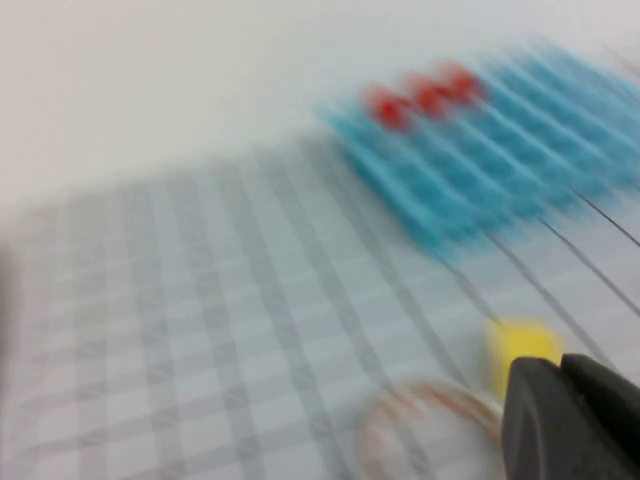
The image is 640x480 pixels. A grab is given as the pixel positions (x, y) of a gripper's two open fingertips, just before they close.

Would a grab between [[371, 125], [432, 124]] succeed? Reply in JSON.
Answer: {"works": false, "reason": "too_narrow"}

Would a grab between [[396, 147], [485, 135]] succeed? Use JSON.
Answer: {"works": false, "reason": "finger_hits_object"}

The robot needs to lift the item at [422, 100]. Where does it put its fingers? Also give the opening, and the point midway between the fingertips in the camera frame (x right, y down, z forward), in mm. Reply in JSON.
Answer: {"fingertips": [[360, 136], [447, 125]], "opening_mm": 76, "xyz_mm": [70, -99, 527]}

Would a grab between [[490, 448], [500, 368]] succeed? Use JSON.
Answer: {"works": false, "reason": "blocked"}

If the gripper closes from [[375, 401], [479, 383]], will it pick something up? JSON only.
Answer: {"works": false, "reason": "slips"}

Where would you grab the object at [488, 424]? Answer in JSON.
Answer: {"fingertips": [[424, 418], [427, 364]]}

